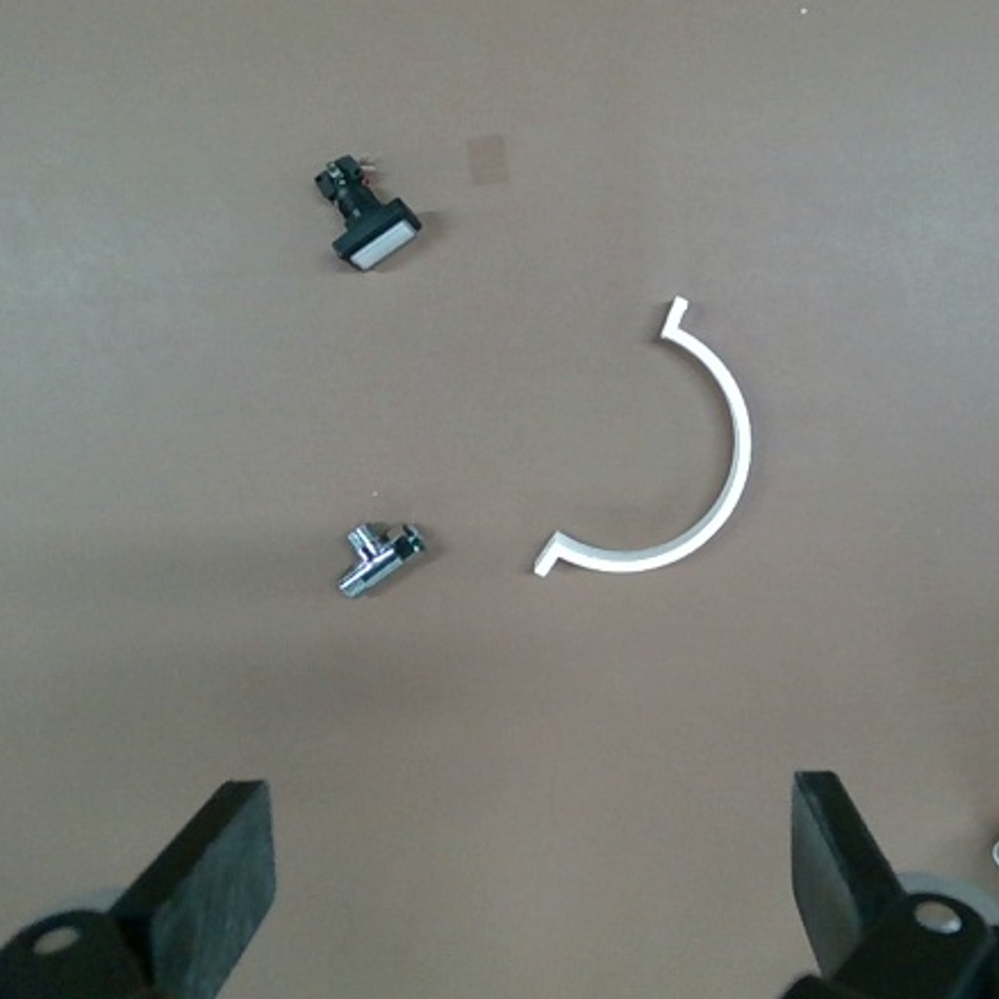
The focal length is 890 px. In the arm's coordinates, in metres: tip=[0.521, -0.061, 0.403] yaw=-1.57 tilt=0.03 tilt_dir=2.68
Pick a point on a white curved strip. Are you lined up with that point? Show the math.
White curved strip: pixel (563, 545)
Spot straight below the gripper: (585, 487)
Gap right in the picture ≈ -0.015 m
Gap up in the picture ≈ -0.034 m
Picture right, in the arm's axes = (cos(yaw), sin(yaw)) = (cos(-1.57), sin(-1.57)) = (0.001, -1.000)
Picture up, in the arm's axes = (-sin(yaw), cos(yaw)) = (1.000, 0.001)
Move = gap right * picture right + gap up * picture up = -0.015 * (0.001, -1.000) + (-0.034) * (1.000, 0.001) = (-0.034, 0.015) m
New position = tip + move = (0.521, -0.061) + (-0.034, 0.015) = (0.487, -0.046) m
Distance to move = sqrt((-0.034)^2 + 0.015^2) = 0.037 m
Lined up (within 0.02 m)? 0.037 >= 0.02, so no
